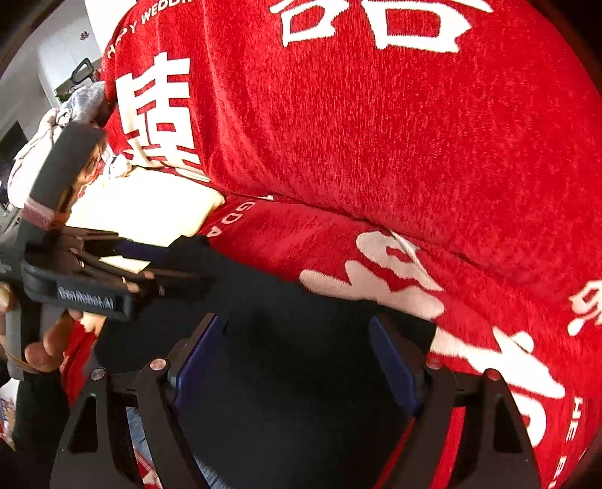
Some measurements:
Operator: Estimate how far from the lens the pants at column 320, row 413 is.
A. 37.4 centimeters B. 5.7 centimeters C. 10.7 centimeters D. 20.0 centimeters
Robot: C. 10.7 centimeters
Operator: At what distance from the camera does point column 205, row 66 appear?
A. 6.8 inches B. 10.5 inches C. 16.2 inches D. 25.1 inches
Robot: B. 10.5 inches
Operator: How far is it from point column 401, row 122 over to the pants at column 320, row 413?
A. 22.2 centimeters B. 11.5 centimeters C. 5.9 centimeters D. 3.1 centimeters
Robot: A. 22.2 centimeters
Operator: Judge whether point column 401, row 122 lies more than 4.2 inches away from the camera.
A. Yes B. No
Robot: A. Yes
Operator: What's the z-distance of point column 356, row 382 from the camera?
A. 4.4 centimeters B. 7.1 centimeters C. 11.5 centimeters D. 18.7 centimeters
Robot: C. 11.5 centimeters
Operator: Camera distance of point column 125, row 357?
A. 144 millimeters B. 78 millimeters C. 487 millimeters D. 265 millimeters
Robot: A. 144 millimeters
